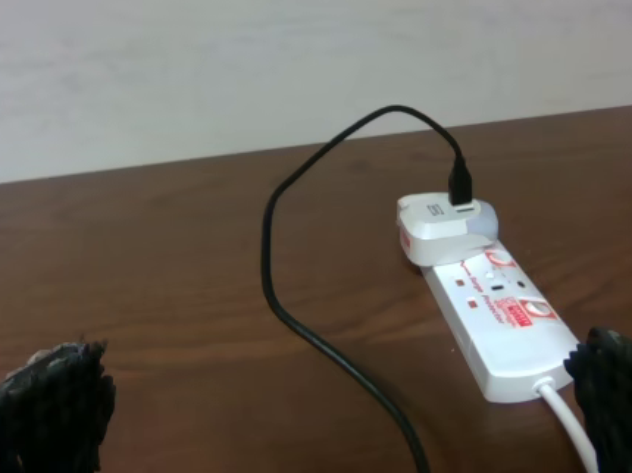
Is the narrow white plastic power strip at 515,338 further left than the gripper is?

No.

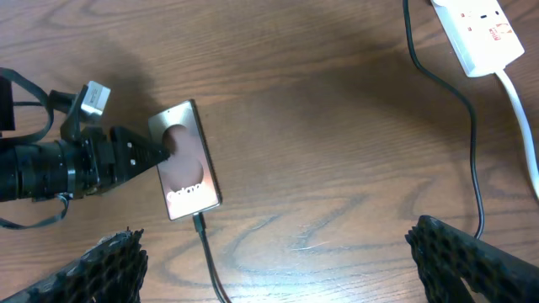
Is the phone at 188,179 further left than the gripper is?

Yes.

